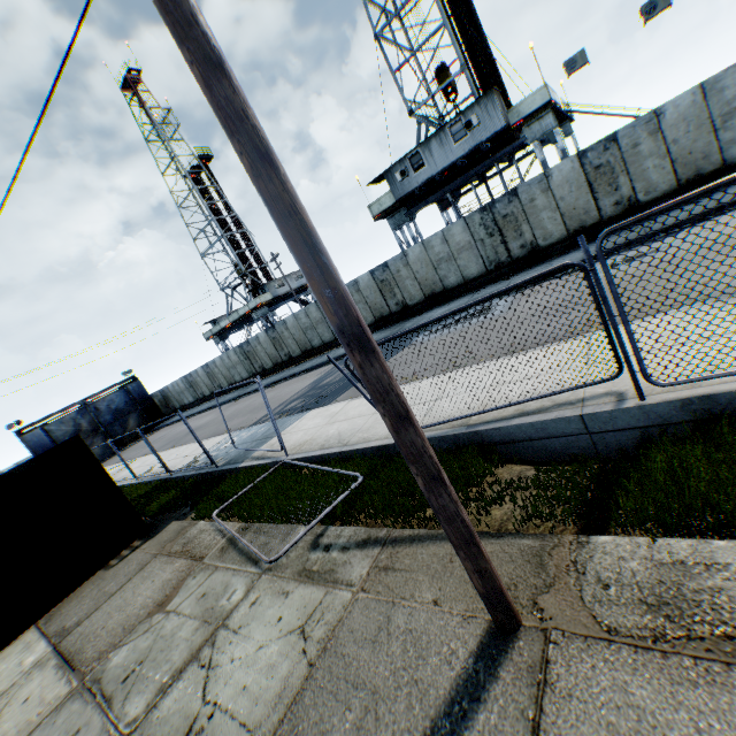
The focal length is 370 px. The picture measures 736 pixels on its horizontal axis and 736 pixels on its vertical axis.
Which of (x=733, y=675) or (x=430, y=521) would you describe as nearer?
(x=733, y=675)

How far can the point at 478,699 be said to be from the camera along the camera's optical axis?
2.60 metres

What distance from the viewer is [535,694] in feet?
8.11

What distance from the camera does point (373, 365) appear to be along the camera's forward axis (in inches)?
94.4

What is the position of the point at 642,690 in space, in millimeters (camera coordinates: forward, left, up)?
(2229, -1661, -1953)

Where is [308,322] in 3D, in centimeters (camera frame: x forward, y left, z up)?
(2558, 412, 316)

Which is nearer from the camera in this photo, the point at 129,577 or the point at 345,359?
the point at 345,359

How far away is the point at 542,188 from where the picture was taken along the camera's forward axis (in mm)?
15398

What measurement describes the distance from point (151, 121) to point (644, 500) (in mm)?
58929

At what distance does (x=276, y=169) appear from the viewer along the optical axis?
2.15m

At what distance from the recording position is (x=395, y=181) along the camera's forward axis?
71.6 ft

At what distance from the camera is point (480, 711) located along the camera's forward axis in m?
2.53

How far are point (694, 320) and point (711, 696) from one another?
553cm

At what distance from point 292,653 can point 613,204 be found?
694 inches

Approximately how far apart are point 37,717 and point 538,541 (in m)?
6.81

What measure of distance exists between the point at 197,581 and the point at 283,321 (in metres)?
22.2

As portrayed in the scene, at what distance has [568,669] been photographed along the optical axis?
2.50 m

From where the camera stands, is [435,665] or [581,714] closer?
[581,714]

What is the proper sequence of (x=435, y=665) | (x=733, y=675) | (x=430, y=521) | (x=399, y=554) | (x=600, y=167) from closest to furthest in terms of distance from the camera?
(x=733, y=675), (x=435, y=665), (x=399, y=554), (x=430, y=521), (x=600, y=167)

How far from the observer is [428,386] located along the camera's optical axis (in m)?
9.00

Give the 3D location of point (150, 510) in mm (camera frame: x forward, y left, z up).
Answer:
(11594, 6866, -4474)

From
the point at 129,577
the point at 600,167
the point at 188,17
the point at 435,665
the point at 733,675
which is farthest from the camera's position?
the point at 600,167

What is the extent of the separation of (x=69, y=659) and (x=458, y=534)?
7.00 m
